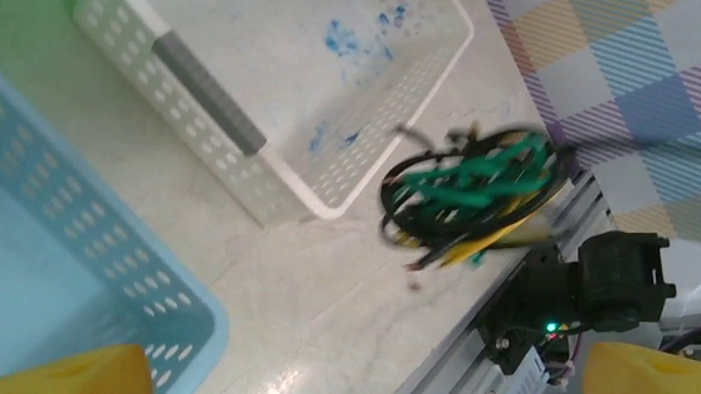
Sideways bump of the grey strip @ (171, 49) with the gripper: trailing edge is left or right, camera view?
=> right
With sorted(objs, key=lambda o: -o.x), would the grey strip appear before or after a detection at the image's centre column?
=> after
